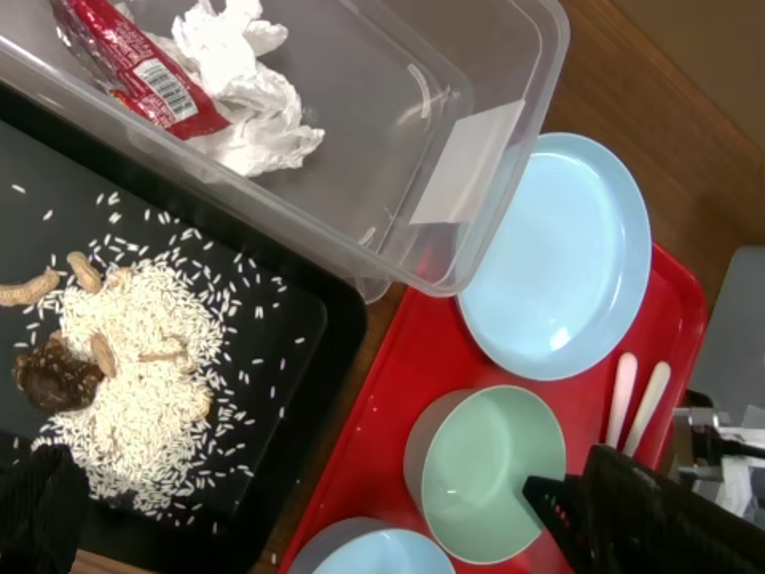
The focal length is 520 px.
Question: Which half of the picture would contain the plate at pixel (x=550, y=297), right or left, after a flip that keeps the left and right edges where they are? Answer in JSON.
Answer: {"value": "right"}

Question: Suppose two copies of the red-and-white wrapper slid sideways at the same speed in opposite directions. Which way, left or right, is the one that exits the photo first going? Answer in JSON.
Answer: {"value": "left"}

